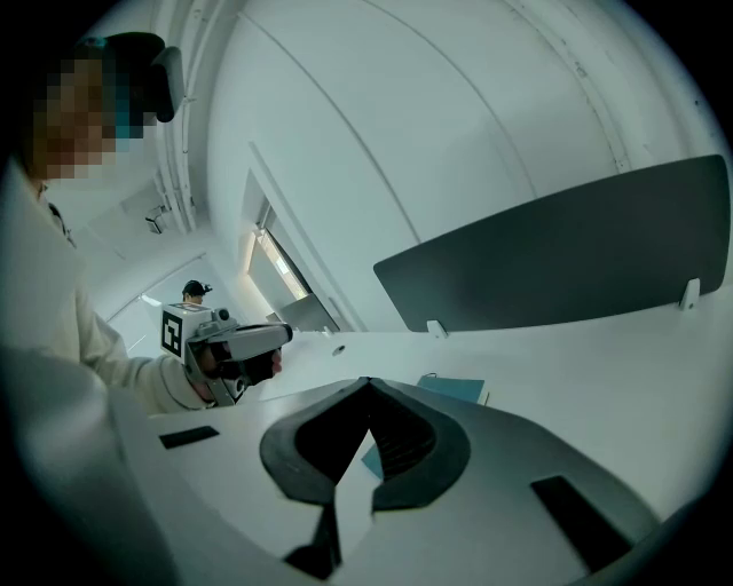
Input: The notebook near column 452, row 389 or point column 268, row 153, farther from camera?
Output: Point column 268, row 153
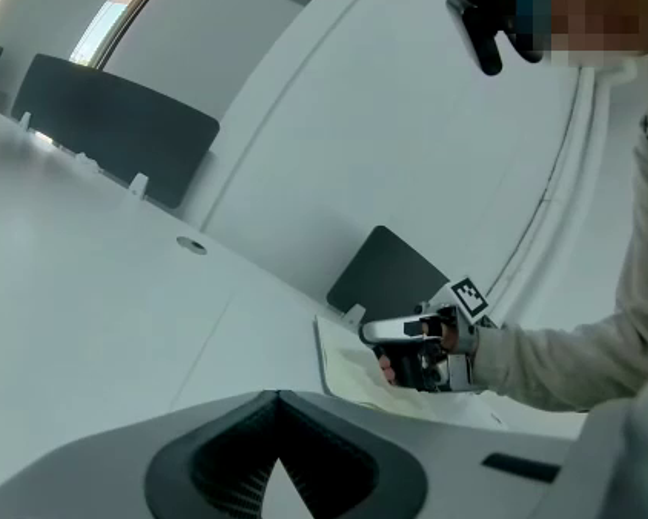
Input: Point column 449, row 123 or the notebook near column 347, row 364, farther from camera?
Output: Point column 449, row 123
